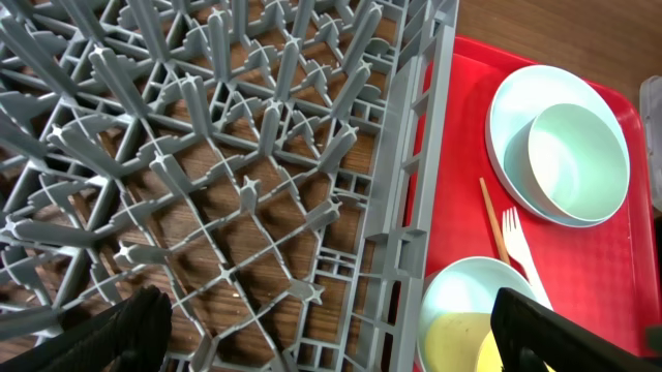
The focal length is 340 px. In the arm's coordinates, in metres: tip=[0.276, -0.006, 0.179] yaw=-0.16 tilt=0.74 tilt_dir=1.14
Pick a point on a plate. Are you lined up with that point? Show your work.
Plate: pixel (508, 114)
Where the gripper would land if it went straight down: (274, 284)
Error right in the image ≈ 0.246 m
Error up in the image ≈ 0.179 m
Image right, in the arm's axes = (cos(yaw), sin(yaw)) = (cos(-0.16), sin(-0.16)) = (0.987, -0.159)
Image up, in the arm's axes = (-sin(yaw), cos(yaw)) = (0.159, 0.987)
Move = error right × image right + error up × image up = 0.246 × (0.987, -0.159) + 0.179 × (0.159, 0.987) = (0.271, 0.138) m
New position = tip + move = (0.276, -0.006) + (0.271, 0.138) = (0.547, 0.132) m
Distance to move = √(0.271² + 0.138²) = 0.304 m
Lined up (within 0.02 m)? 0.304 ≥ 0.02, so no
